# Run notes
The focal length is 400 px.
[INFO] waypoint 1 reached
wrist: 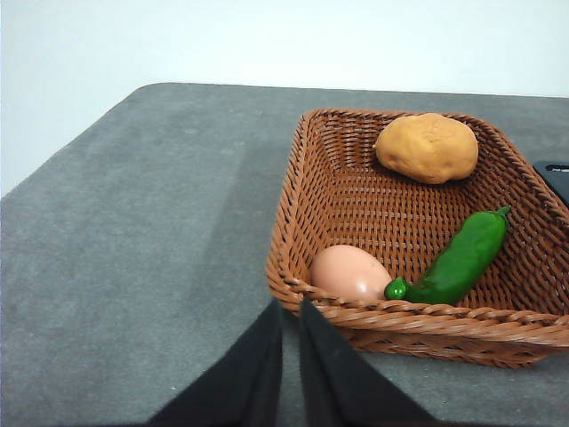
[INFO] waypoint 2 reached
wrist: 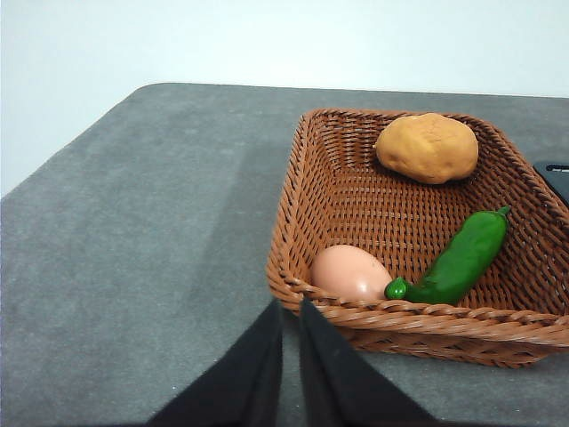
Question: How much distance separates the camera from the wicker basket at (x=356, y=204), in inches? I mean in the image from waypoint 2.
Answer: 14.7in

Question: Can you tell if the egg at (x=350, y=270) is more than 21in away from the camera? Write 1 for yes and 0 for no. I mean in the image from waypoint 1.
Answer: 0

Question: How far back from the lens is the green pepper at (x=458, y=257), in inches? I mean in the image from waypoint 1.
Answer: 10.6in

